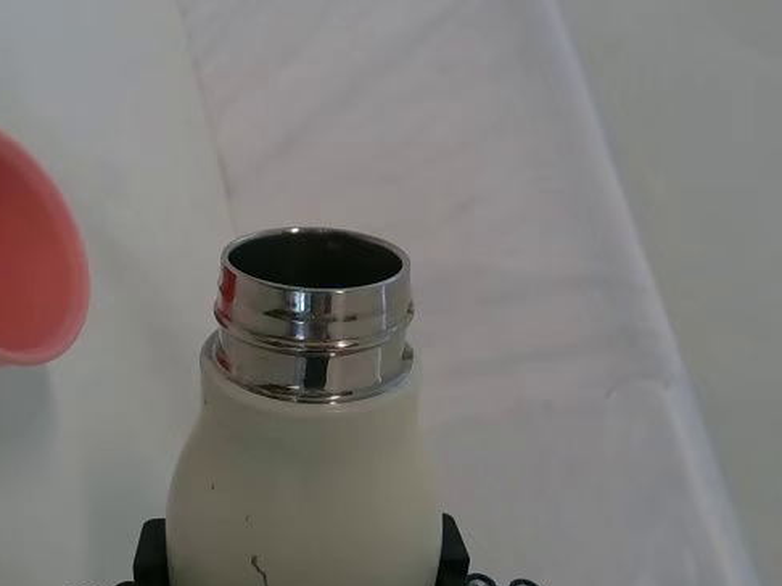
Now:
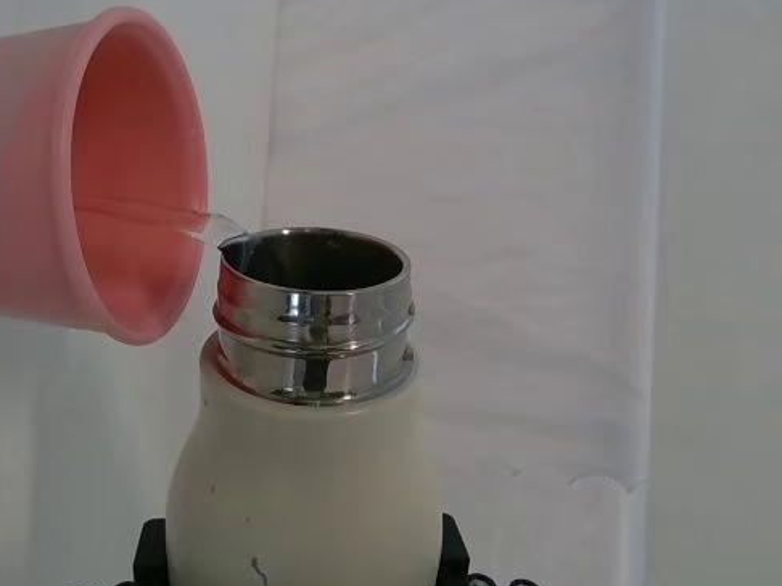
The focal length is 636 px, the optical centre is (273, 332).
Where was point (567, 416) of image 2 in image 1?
[578, 334]
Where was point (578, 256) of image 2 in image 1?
[535, 182]
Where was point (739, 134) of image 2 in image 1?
[661, 14]
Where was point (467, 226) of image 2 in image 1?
[423, 191]
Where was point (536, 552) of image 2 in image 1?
[596, 475]
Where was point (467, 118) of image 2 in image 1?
[390, 95]
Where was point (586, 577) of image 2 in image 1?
[654, 483]
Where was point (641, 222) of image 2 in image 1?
[584, 129]
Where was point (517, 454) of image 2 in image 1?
[544, 387]
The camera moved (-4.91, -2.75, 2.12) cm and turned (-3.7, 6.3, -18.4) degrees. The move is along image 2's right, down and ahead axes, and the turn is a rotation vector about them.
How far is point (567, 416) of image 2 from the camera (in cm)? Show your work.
In image 1: (578, 334)
Lens distortion: small
Corrected for the turn = (578, 334) rotated by (3.7, -6.3, 18.4) degrees = (487, 375)
Disparity in x = 487 - 567 = -80 px
Pixels from centre = 487 - 273 = 214 px
Depth = (focal length * move right - pixels from centre * move ahead) / disparity = (636 * (-4.91) - 214 * 2.12) / (-80) = (-3122.76 - 453.68) / (-80) = -3576.44 / (-80) = 44.7 cm
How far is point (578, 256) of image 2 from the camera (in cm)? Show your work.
In image 1: (535, 182)
Lens distortion: small
Corrected for the turn = (535, 182) rotated by (3.7, -6.3, 18.4) degrees = (499, 223)
Disparity in x = 499 - 578 = -79 px
Pixels from centre = 499 - 273 = 226 px
Depth = (focal length * move right - pixels from centre * move ahead) / disparity = (636 * (-4.91) - 226 * 2.12) / (-79) = (-3122.76 - 479.12) / (-79) = -3601.88 / (-79) = 45.6 cm
